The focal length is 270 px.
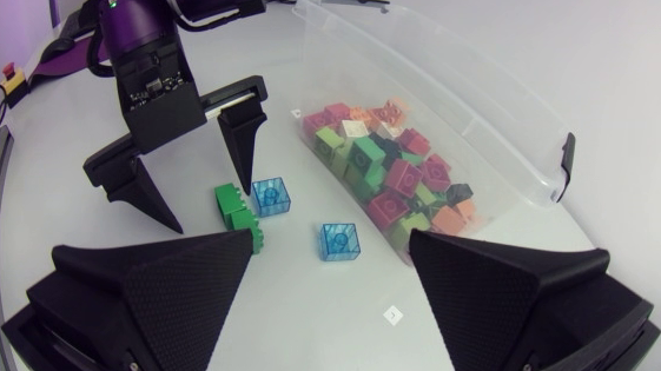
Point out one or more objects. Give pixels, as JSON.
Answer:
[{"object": "container", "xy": [441, 80]}]

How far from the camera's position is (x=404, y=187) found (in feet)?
0.733

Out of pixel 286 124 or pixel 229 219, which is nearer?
pixel 229 219

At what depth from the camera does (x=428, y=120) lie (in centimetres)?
17.1

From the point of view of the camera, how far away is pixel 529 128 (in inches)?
9.31

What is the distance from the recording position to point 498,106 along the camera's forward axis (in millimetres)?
258

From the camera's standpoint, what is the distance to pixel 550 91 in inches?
14.64

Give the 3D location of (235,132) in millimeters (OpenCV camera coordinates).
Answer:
(-73, -40, 193)

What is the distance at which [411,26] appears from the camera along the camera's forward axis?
30.6 centimetres

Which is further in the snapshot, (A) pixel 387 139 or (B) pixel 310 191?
(B) pixel 310 191

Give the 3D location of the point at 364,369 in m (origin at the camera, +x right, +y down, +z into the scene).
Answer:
(0.029, 0.161, 0.192)

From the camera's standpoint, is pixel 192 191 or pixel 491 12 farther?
pixel 491 12

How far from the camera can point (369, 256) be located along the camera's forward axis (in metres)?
0.265

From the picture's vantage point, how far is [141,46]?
112 millimetres

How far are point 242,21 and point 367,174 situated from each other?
23.24 inches

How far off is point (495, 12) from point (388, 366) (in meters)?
0.621

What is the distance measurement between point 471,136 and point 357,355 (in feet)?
0.644

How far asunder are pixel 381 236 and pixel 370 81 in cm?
16.2
